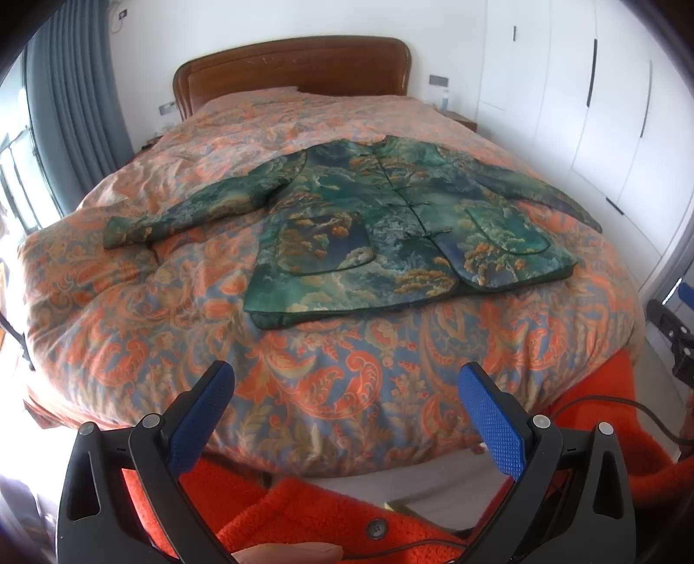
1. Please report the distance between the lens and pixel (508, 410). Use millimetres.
74mm.
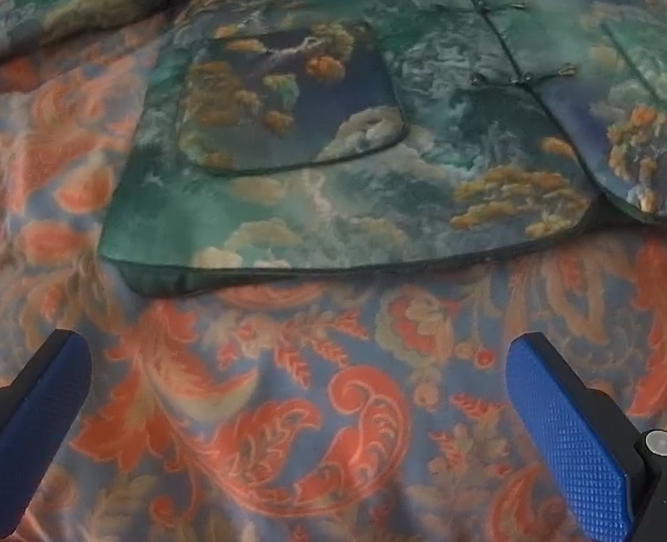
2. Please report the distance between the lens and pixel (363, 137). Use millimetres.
266mm.
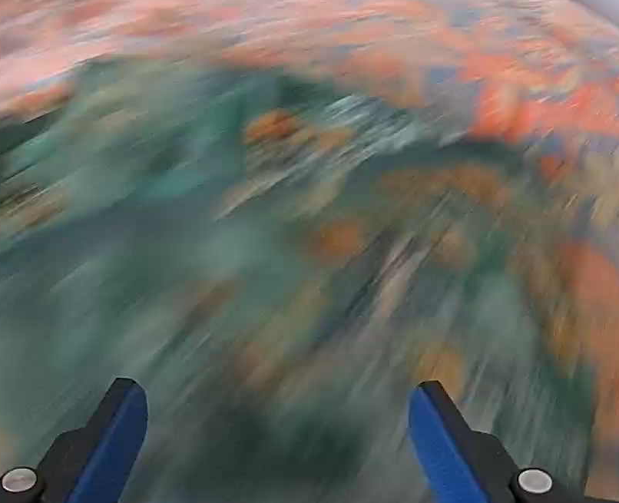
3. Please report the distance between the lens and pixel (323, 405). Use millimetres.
137mm.
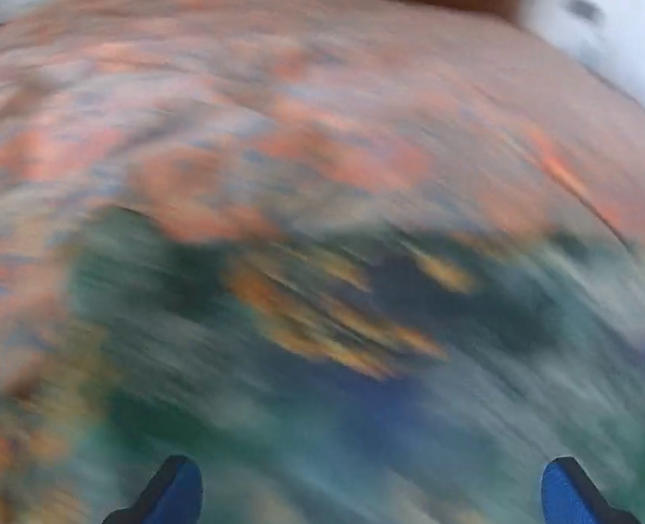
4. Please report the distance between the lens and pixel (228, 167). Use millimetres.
377mm.
